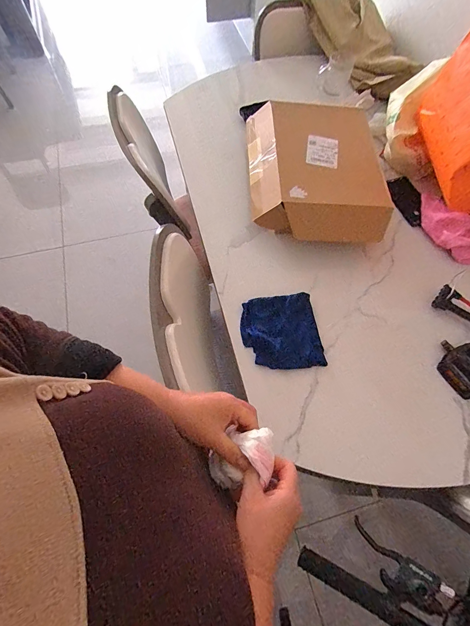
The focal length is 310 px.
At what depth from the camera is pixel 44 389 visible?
0.765 ft

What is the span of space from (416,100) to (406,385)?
2.310 feet

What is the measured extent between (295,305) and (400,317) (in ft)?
0.764

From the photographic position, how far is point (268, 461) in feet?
1.218

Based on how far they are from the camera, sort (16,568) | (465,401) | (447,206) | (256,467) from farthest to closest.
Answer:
(447,206)
(465,401)
(256,467)
(16,568)

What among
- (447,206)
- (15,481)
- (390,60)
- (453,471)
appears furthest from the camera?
(390,60)

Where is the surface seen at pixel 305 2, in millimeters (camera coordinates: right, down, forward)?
(241, -1060, 1068)

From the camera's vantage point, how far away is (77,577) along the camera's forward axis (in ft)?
0.549

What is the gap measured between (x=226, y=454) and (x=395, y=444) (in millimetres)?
364

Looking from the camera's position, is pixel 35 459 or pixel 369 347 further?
pixel 369 347

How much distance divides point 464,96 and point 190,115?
0.805 meters

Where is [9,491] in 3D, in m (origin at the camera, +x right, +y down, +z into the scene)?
(-0.123, 0.097, 0.171)

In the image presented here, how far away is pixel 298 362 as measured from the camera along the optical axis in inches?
24.33

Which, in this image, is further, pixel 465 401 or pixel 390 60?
pixel 390 60

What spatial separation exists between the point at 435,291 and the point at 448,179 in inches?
9.70

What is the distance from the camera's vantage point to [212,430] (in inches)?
14.92

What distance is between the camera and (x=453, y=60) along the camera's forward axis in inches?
27.26

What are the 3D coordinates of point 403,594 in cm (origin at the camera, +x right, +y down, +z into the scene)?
(24.5, 41.2, 45.7)

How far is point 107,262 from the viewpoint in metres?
1.674

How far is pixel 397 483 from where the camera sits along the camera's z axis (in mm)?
536

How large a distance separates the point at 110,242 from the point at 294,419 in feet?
4.837

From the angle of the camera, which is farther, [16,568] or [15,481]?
[15,481]

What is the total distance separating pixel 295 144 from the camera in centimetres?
80.7
